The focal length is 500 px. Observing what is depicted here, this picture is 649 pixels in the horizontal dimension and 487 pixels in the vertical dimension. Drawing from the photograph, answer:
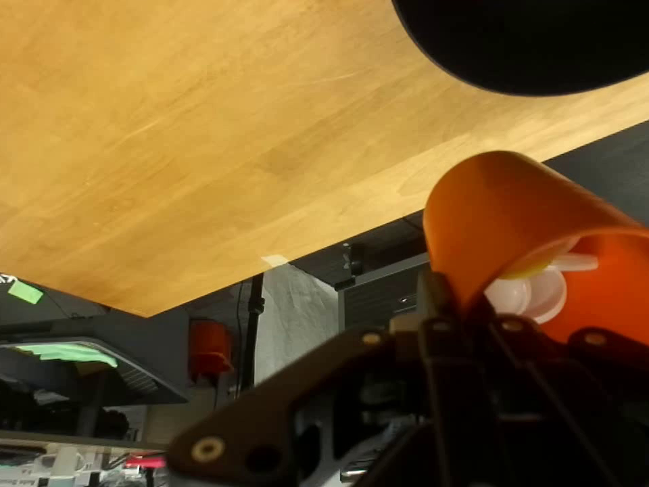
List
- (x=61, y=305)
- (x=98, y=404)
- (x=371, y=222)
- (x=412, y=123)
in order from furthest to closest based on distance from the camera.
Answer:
1. (x=98, y=404)
2. (x=61, y=305)
3. (x=371, y=222)
4. (x=412, y=123)

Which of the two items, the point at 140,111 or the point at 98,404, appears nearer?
the point at 140,111

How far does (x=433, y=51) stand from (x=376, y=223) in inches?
10.50

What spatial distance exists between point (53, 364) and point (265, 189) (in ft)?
6.83

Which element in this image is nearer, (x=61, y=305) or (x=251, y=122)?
(x=251, y=122)

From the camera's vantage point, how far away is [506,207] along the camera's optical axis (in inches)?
6.07

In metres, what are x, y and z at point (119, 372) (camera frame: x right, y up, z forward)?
(-0.862, -0.546, 2.160)

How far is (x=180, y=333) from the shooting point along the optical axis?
7.654 ft

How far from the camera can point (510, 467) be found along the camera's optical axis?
73mm

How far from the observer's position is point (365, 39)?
29.9cm

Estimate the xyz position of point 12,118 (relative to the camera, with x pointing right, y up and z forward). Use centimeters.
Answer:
(-21.9, 8.8, 36.5)

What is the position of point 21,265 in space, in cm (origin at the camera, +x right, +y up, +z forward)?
(-33.2, -2.4, 56.9)

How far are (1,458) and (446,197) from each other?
2.37m

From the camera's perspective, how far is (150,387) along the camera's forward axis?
224.7cm

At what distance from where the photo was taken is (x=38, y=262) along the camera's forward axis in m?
0.56

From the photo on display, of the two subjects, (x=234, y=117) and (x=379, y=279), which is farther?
(x=379, y=279)

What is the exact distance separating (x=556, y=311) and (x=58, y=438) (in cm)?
213.2

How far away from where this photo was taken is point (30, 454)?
1.95 meters

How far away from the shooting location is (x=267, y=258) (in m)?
0.55

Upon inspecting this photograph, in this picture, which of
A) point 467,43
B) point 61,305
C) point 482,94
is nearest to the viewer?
point 467,43

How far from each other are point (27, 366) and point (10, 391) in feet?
2.71

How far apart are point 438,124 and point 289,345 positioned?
1.47 m

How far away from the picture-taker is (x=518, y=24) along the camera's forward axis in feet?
0.82
